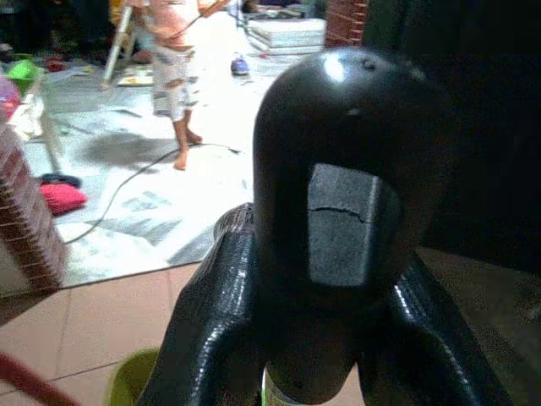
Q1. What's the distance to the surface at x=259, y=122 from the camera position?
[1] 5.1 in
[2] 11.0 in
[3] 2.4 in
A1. 3

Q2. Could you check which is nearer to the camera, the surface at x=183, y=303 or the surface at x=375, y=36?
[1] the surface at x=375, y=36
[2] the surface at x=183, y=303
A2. 2

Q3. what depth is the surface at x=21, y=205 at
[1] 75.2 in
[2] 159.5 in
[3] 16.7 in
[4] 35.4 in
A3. 4

